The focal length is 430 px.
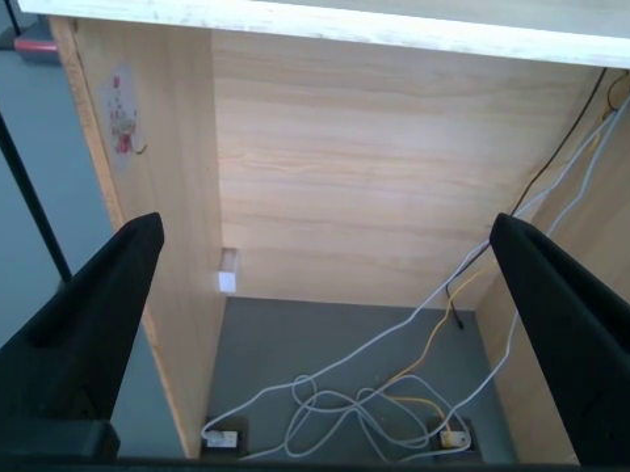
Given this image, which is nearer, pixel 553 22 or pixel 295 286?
pixel 553 22

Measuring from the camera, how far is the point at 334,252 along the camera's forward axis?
3.865ft

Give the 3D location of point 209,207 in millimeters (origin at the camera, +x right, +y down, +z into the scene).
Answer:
(-213, -56, 892)

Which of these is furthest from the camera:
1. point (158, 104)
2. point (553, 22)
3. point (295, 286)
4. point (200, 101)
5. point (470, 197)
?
point (295, 286)

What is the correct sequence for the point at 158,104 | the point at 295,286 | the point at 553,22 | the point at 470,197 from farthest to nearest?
the point at 295,286 → the point at 470,197 → the point at 158,104 → the point at 553,22

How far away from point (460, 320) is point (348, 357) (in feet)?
1.198

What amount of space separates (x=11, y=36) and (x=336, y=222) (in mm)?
1534

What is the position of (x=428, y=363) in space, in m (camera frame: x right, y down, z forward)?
(0.312, 0.354, 1.225)

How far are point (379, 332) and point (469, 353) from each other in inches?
10.05

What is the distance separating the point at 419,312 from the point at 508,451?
1.356 ft

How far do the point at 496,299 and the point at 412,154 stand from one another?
52.7cm

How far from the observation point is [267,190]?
1.022m

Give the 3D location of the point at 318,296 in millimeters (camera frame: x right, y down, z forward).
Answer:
(10, 183, 1313)

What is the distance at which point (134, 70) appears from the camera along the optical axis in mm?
391

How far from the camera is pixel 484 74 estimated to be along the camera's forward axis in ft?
2.758

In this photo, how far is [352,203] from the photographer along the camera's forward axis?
1.058 meters

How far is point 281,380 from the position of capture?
1.147 metres

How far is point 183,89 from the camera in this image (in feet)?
1.949

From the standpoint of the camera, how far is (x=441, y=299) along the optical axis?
1.317m

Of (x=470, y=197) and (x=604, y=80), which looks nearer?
(x=604, y=80)

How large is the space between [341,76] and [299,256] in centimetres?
50.5

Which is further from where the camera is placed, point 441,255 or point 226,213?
point 441,255

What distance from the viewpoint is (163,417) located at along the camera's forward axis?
1.005 meters
